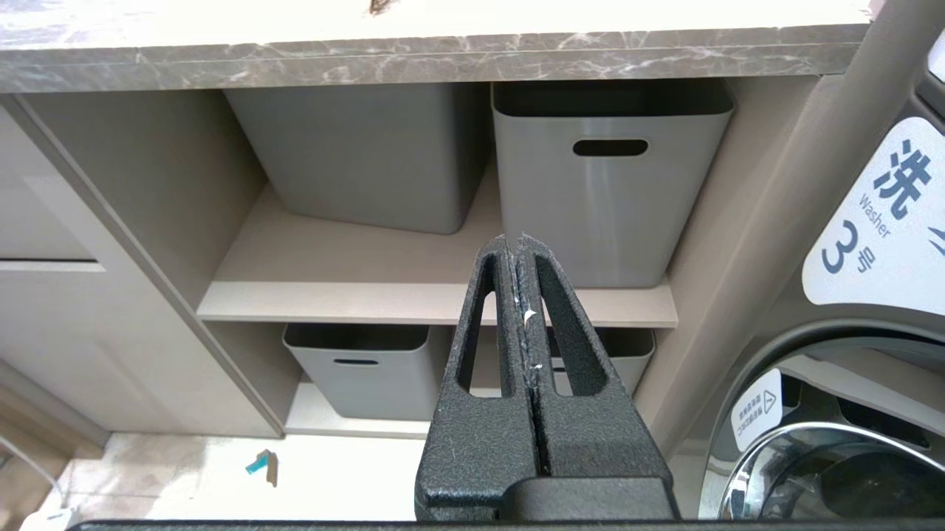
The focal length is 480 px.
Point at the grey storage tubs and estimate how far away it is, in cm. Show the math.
Location: (612, 184)
Edge pixels: (500, 186), (702, 183)
Size in pixels = sqrt((702 - 500)**2 + (186 - 183)**2) = 202 px
Actual size ~ 23.5 cm
Depth = focal length * actual size / size in pixels = 480 * 23.5 / 202 = 55.8 cm
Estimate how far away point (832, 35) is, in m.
0.342
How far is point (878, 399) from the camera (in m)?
0.336
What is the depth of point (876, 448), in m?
0.354
